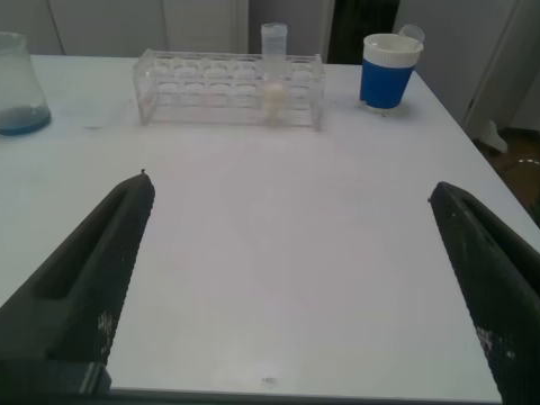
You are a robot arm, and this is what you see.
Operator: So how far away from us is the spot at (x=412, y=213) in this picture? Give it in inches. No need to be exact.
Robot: I'd estimate 14 inches.
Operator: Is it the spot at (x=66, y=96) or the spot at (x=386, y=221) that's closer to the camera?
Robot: The spot at (x=386, y=221) is nearer.
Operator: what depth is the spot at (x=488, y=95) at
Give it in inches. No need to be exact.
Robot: Around 63 inches.
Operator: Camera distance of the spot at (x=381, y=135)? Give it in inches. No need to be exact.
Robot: Close to 19 inches.
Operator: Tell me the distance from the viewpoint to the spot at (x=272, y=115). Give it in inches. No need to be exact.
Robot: Estimated at 19 inches.
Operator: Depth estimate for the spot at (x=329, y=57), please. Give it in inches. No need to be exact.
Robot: 55 inches or so.
